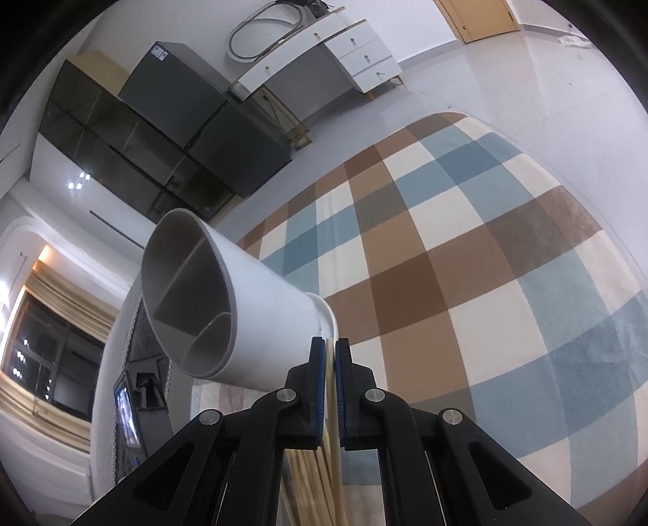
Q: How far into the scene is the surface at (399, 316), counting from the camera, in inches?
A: 8.1 inches
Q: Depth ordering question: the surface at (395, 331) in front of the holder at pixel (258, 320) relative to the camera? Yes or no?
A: No
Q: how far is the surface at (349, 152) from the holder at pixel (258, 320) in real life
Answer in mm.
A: 1235 millimetres
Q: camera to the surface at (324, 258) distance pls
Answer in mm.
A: 304 millimetres
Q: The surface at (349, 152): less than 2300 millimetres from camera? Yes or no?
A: Yes
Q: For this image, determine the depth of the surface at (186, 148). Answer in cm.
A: 134.3 centimetres
